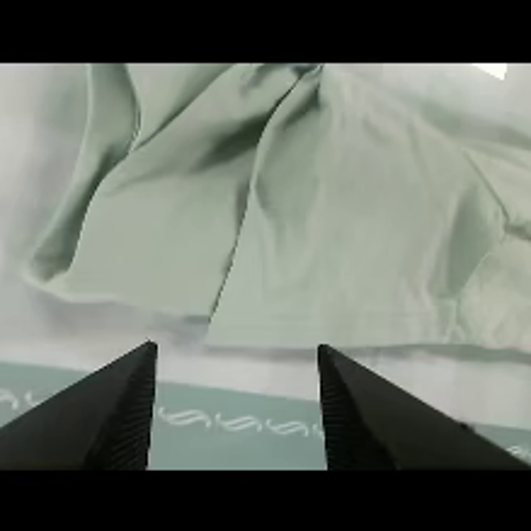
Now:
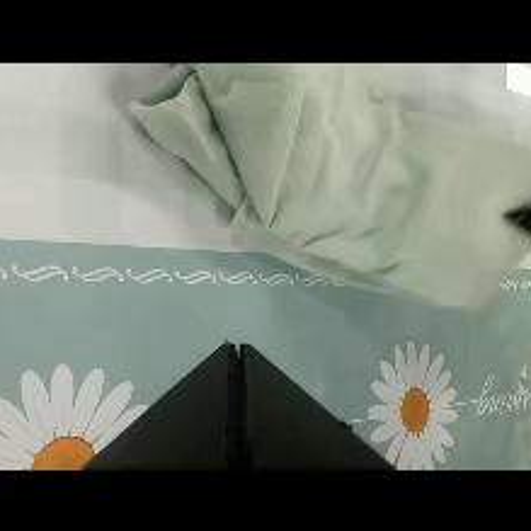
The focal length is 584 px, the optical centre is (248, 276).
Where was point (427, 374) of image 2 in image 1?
out of view
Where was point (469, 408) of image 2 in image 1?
out of view
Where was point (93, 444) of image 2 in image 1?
out of view
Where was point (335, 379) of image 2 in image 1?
out of view
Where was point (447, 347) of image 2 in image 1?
out of view
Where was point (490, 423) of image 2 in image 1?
out of view
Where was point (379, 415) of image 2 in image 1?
out of view
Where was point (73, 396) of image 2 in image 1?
out of view
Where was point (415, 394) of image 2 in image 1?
out of view
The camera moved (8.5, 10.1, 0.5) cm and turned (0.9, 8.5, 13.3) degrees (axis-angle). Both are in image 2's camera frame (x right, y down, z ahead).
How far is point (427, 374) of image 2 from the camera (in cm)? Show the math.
In image 1: out of view, so can't triangulate
Depth ≈ 53.0 cm
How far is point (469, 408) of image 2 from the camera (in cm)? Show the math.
In image 1: out of view, so can't triangulate
Depth ≈ 56.2 cm
